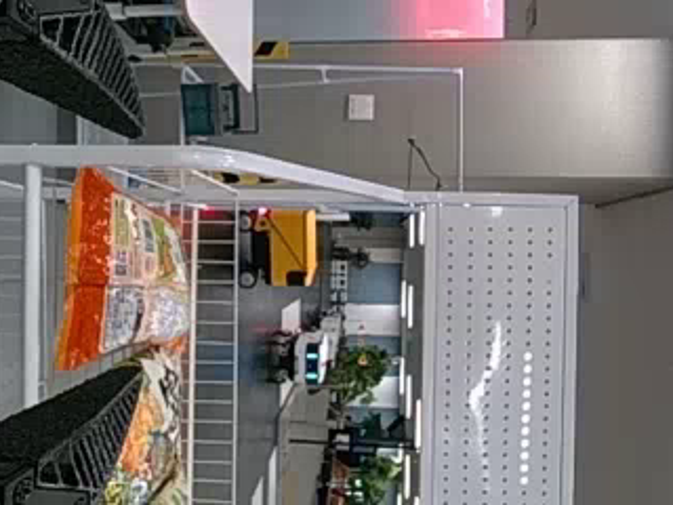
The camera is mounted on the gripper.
Operator: What's the camera's distance to pixel (589, 203) (m)?
Robot: 2.83 m.
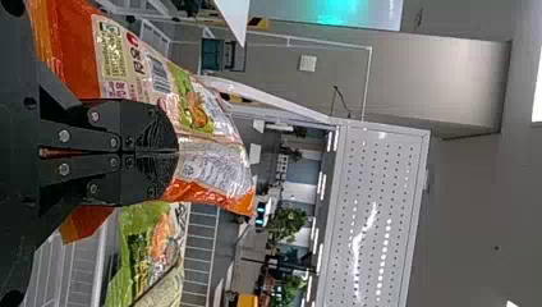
Operator: What's the camera's distance to pixel (364, 228) (m)?
Robot: 0.60 m.
